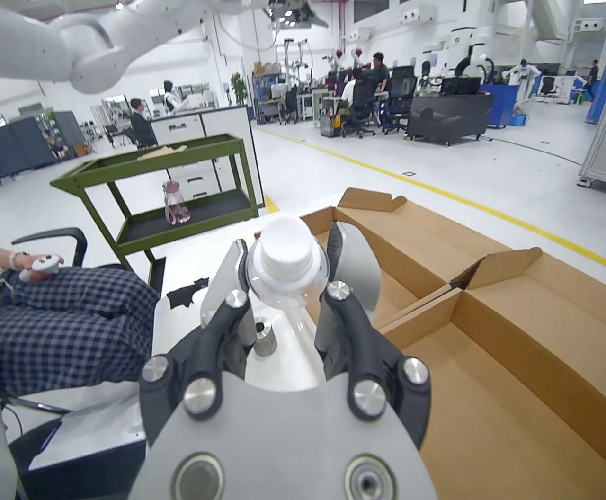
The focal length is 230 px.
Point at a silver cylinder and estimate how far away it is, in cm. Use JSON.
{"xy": [266, 344], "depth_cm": 33.0}
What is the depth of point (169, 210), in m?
1.140
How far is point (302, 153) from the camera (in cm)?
366.3
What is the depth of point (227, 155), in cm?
91.1
